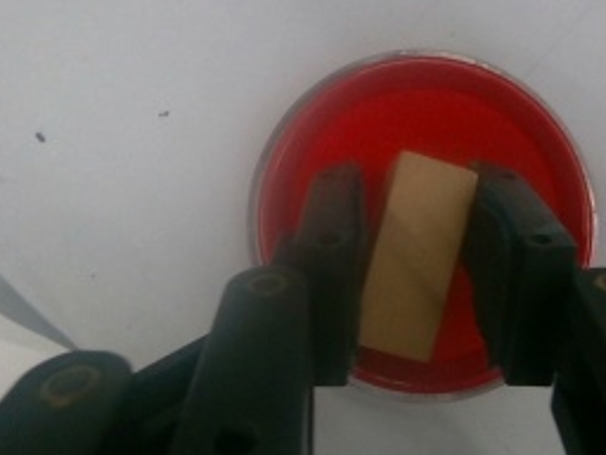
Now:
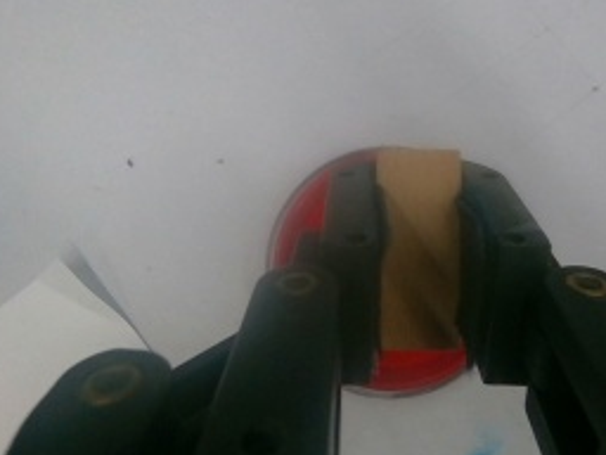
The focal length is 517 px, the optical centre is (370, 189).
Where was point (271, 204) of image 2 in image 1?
[243, 163]
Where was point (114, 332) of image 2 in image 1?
hidden
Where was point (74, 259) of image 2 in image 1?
out of view
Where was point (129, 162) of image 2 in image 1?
[39, 136]
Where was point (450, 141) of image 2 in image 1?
[474, 38]
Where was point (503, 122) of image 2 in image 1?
[540, 2]
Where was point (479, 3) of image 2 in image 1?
out of view
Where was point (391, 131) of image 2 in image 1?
[391, 38]
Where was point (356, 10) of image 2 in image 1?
out of view
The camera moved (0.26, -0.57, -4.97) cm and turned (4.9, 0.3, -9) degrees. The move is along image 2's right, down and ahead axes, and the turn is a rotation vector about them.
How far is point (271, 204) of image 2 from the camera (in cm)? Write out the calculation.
Same point in image 1: (243, 163)
Lens distortion: small
Corrected for the turn = (243, 163) rotated by (-4.9, -0.3, 9) degrees = (243, 187)
Parallax in x = 243 - 271 = -28 px
Pixels from centre = 243 - 370 = -127 px
Depth = (focal length * move right - pixels from centre * move ahead) / parallax = (517 * 0.26 - (-127) * (-4.97)) / (-28) = (134.42 - 631.19) / (-28) = -496.77 / (-28) = 17.7 cm
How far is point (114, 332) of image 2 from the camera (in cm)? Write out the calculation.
Same point in image 1: hidden, so can't triangulate
Depth by eye: about 16.8 cm
